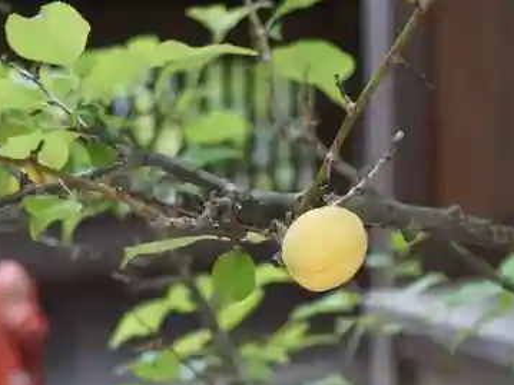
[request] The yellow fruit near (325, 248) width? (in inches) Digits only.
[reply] 1.4
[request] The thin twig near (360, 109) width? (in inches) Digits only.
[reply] 0.2
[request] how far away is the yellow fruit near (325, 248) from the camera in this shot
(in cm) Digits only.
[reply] 59.2
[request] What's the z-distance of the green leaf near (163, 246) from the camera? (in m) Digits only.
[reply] 0.677
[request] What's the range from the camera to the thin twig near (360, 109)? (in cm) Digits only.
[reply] 63.5
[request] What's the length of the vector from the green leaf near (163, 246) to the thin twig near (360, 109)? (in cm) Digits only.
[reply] 11.5
